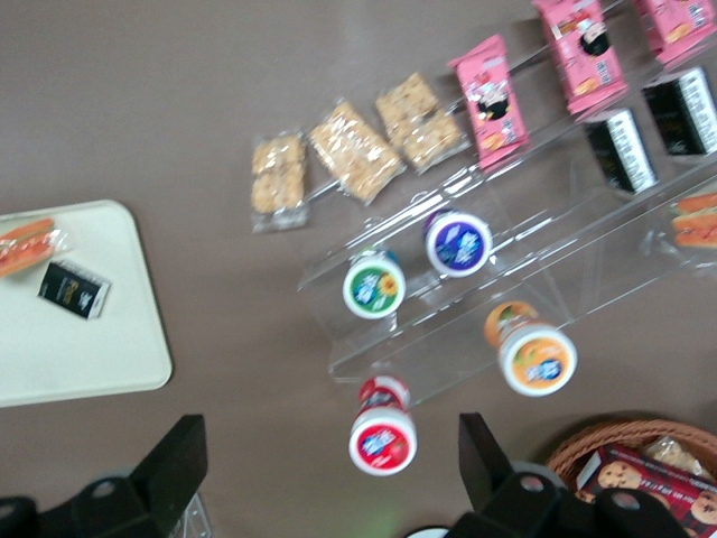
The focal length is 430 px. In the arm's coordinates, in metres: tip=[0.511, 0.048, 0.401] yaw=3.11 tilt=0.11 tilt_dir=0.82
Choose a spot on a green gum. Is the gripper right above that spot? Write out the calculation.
Green gum: at (374, 286)
Where the gripper would land: (373, 272)
Gap right in the picture ≈ 0.000 m
Gap up in the picture ≈ -0.012 m
Picture right, in the arm's axes = (cos(yaw), sin(yaw)) = (cos(3.11), sin(3.11)) = (-1.000, 0.032)
Picture up, in the arm's axes = (-sin(yaw), cos(yaw)) = (-0.032, -1.000)
Move = gap right × picture right + gap up × picture up = 0.000 × (-1.000, 0.032) + (-0.012) × (-0.032, -1.000) = (0.000, 0.012) m
Target = tip + move = (0.511, 0.048) + (0.000, 0.012) = (0.511, 0.060) m
Length of the move = √(0.000² + 0.012²) = 0.012 m
Lined up (within 0.02 m)? 0.012 < 0.02, so yes
